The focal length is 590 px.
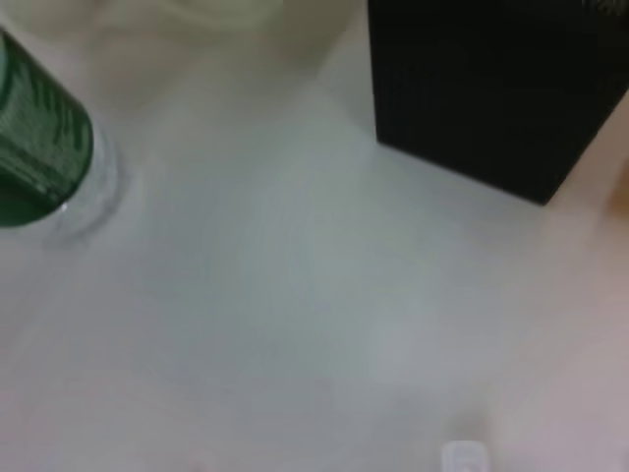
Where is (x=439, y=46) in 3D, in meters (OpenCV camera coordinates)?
(0.033, -0.053, 0.166)

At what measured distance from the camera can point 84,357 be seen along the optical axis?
0.24 m

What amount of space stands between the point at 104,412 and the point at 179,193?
0.299 ft

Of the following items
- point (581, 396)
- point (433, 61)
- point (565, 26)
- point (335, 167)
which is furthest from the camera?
point (335, 167)

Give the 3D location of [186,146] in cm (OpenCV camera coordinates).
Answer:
(-5.8, -3.9, 25.6)

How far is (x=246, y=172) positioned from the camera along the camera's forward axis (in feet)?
0.82

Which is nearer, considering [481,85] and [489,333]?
[481,85]

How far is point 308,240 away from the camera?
23.8cm

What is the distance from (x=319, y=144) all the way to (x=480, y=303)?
0.09 m

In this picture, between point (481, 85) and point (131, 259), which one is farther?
point (131, 259)

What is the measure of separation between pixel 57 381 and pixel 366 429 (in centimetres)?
12.2

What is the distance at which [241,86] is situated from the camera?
259 millimetres

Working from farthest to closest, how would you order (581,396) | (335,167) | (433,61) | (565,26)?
1. (335,167)
2. (581,396)
3. (433,61)
4. (565,26)

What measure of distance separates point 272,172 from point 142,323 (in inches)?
3.16

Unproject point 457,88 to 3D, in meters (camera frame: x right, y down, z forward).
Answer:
(0.042, -0.045, 0.182)

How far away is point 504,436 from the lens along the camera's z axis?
0.21m

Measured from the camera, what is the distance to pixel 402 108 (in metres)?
0.21

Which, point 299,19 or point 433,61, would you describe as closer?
point 433,61

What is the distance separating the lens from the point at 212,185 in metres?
0.25

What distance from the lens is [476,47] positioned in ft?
0.52

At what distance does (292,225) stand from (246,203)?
0.02 metres

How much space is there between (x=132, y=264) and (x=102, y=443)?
0.07 metres

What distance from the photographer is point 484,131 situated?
0.651 feet
